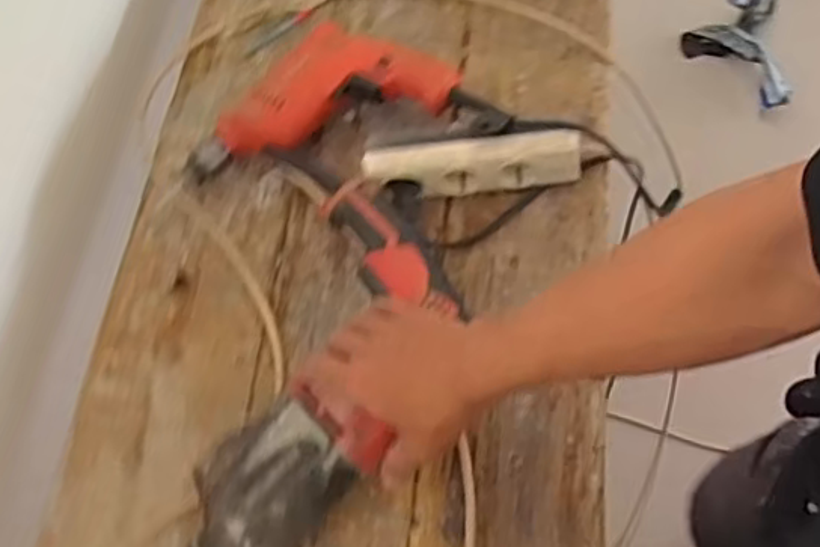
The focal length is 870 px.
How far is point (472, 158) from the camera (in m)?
0.77
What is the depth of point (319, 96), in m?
0.79
